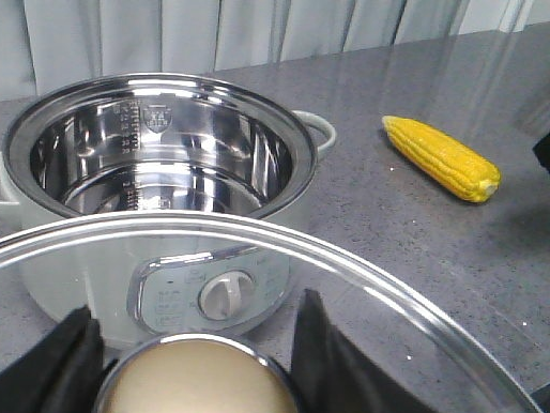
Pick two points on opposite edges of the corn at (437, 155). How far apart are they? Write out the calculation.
True size ≈ 4.8 cm
Edges: (427, 171), (450, 137)
Size in pixels = sqrt((450 - 427)^2 + (171 - 137)^2) = 41 px
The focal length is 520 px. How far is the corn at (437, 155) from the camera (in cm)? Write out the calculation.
Distance = focal length * true size / size in pixels = 520 * 4.8 / 41 = 60.9 cm
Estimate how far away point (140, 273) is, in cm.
31.8
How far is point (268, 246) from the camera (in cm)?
19.1
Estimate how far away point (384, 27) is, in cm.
96.8
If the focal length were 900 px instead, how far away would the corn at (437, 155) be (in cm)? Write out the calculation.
Distance = focal length * true size / size in pixels = 900 * 4.8 / 41 = 105.4 cm
